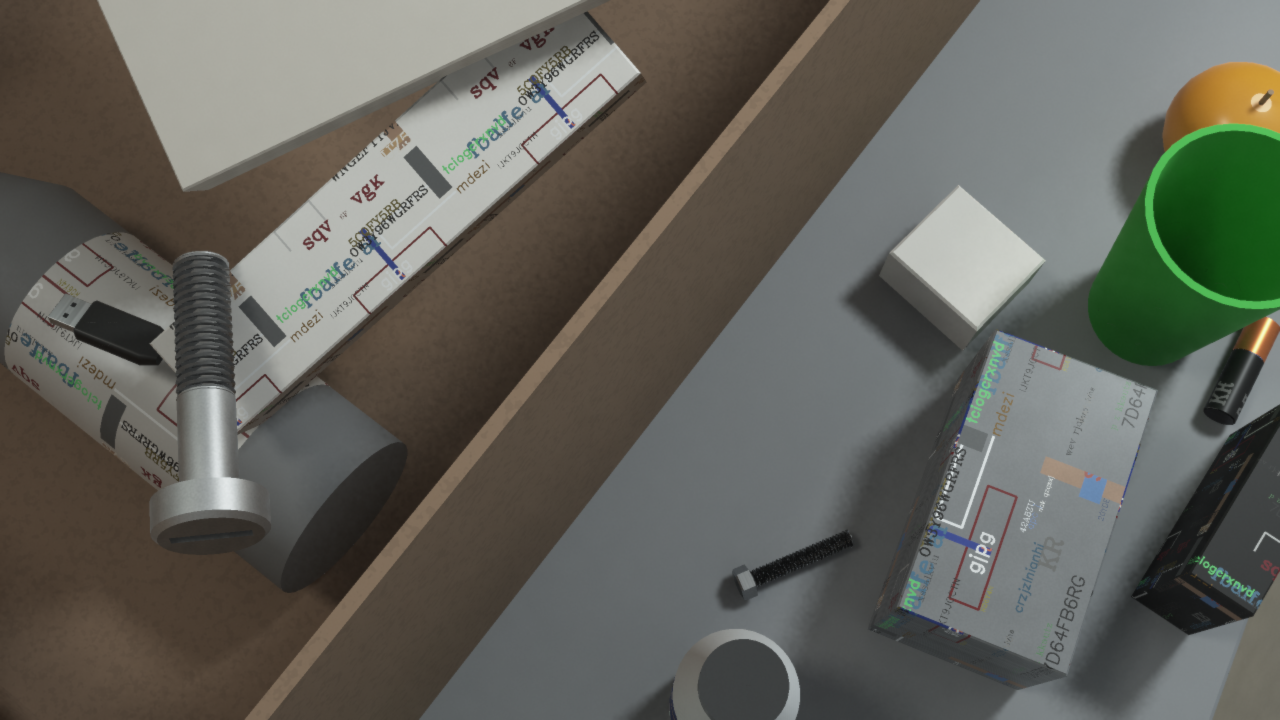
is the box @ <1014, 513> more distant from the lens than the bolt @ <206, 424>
Yes
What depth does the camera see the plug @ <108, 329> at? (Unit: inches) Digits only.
21.5
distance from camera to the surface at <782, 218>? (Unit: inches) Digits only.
23.9
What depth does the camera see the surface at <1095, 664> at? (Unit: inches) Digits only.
24.2
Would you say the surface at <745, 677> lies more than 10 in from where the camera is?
Yes
